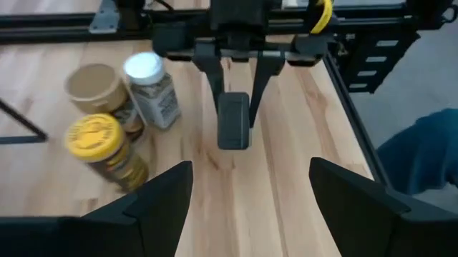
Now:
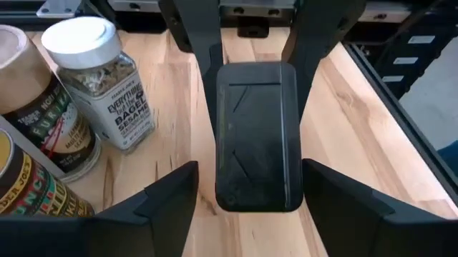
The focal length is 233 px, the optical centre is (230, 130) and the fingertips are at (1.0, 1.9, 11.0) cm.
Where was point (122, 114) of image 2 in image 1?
[164, 107]
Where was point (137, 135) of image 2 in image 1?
[171, 119]
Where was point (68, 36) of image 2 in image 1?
[138, 66]
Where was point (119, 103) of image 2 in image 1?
[163, 101]
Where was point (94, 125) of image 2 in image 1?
[146, 114]
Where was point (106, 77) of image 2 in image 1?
[157, 88]
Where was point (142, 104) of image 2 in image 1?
[174, 100]
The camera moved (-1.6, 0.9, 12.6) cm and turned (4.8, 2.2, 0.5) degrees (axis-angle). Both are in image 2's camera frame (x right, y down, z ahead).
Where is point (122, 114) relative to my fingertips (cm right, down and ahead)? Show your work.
In image 1: (164, 107)
Lens distortion: small
With the camera's turn undone = (164, 107) rotated by (-4.8, -2.2, -0.5) degrees = (154, 127)
Disparity in x = 154 - 122 = 32 px
Pixels from centre = 154 - 230 = -76 px
Depth = (focal length × move right - pixels from centre × move ahead) / disparity = (233 × (-1.6) - (-76) × 12.6) / 32 = (-372.8 - (-957.6)) / 32 = 584.8 / 32 = 18.3 cm
Right of the camera = (x - centre x) × depth / focal length = (122 - 230) × 18.3 / 233 = -8.5 cm
Down from the camera = (y - centre y) × depth / focal length = (114 - 130) × 18.3 / 233 = -1.3 cm
Offset = (right, down, depth) - fingertips = (-8.5, -1.3, 18.3) - (1.0, 1.9, 11.0) = (-9.5, -3.2, 7.3) cm
Between the fingers? no
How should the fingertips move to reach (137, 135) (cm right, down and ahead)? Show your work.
In image 1: (171, 119)
Lens distortion: small
With the camera's turn undone = (171, 119) rotated by (-4.8, -2.2, -0.5) degrees = (161, 139)
Disparity in x = 161 - 137 = 24 px
Pixels from centre = 161 - 230 = -69 px
Depth = (focal length × move right - pixels from centre × move ahead) / disparity = (233 × (-1.6) - (-69) × 12.6) / 24 = (-372.8 - (-869.4)) / 24 = 496.6 / 24 = 20.7 cm
Right of the camera = (x - centre x) × depth / focal length = (137 - 230) × 20.7 / 233 = -8.3 cm
Down from the camera = (y - centre y) × depth / focal length = (135 - 130) × 20.7 / 233 = 0.4 cm
Offset = (right, down, depth) - fingertips = (-8.3, 0.4, 20.7) - (1.0, 1.9, 11.0) = (-9.3, -1.5, 9.7) cm
Between the fingers? no
